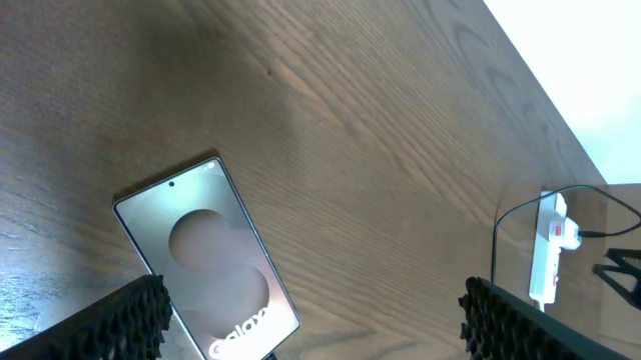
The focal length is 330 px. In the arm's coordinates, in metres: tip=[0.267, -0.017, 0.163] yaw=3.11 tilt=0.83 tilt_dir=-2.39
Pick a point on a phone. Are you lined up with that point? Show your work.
Phone: pixel (183, 218)
Going straight down, the gripper lands at: (175, 245)
Offset right in the picture ≈ 0.004 m
Offset up in the picture ≈ 0.019 m
Picture right, in the arm's axes = (cos(yaw), sin(yaw)) = (cos(3.11), sin(3.11)) = (-1.000, 0.032)
Picture up, in the arm's axes = (-sin(yaw), cos(yaw)) = (-0.032, -1.000)
Move = offset right × picture right + offset up × picture up = 0.004 × (-1.000, 0.032) + 0.019 × (-0.032, -1.000) = (-0.005, -0.019) m
Goal = tip + move = (0.267, -0.017) + (-0.005, -0.019) = (0.262, -0.036) m
Length of the move = √((-0.005)² + (-0.019)²) = 0.01965 m
Lined up (within 0.02 m)? 0.01965 < 0.02, so yes
